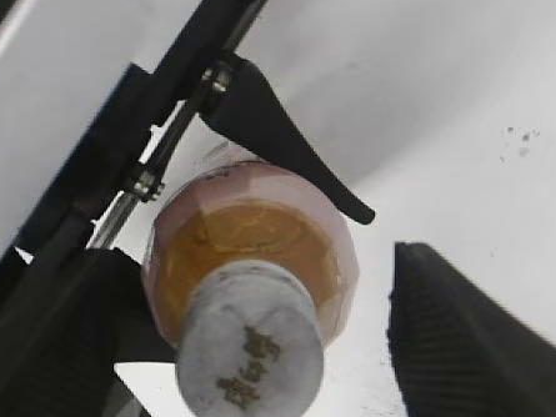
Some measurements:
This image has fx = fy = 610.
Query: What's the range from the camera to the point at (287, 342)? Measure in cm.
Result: approximately 11.9 centimetres
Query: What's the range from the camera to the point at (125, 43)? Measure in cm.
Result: approximately 10.9 centimetres
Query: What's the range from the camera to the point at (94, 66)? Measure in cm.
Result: approximately 10.8 centimetres
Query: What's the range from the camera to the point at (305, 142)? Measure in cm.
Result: approximately 19.2 centimetres
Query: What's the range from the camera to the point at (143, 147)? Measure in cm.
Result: approximately 18.0 centimetres
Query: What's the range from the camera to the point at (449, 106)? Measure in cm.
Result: approximately 32.6 centimetres
